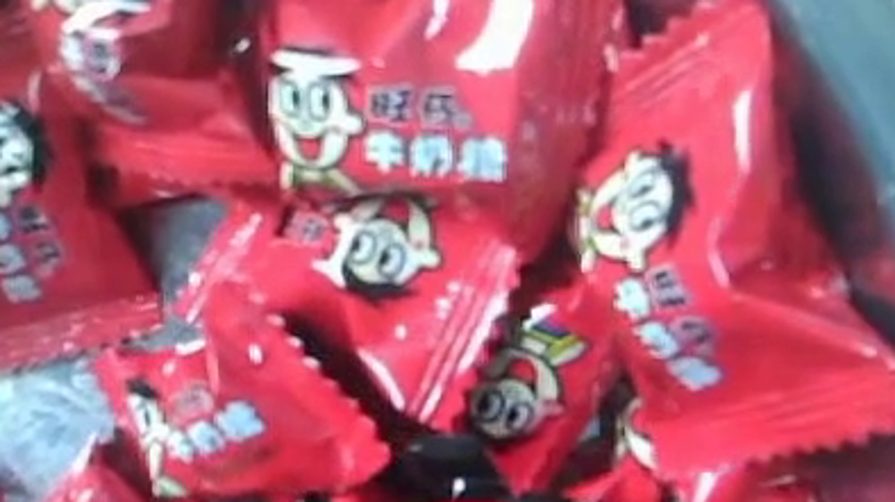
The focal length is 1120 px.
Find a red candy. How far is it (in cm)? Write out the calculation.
Position in the image: (755, 360)
Edges: (637, 53), (799, 451)
Apparent size = sqrt((799 - 637)^2 + (451 - 53)^2) = 430 px
Physical size ≈ 4.2 cm
Distance = focal length * physical size / apparent size = 1120 * 4.2 / 430 = 10.9 cm
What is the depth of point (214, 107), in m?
0.120
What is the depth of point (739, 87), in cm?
10.3
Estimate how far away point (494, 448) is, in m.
0.123
